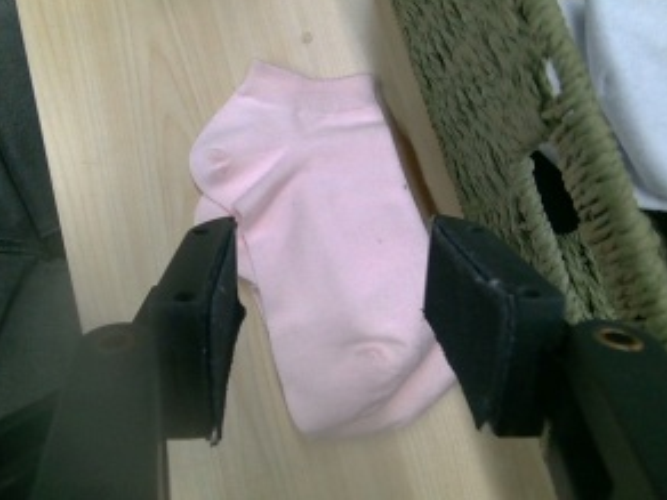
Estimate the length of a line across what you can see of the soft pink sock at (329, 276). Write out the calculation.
Actual size ≈ 18.1 cm
Endpoints: (253, 63), (383, 427)
Apparent size = √((383 − 253)² + (427 − 63)²) = 387 px
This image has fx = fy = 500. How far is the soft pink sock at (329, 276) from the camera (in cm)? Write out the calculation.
Depth = focal length × actual size ÷ apparent size = 500 × 18.1 ÷ 387 = 23.4 cm
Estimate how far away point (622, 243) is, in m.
0.111
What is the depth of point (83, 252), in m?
0.252
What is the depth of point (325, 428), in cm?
20.5
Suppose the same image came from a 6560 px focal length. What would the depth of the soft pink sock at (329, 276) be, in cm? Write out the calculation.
Depth = focal length × actual size ÷ apparent size = 6560 × 18.1 ÷ 387 = 306.8 cm
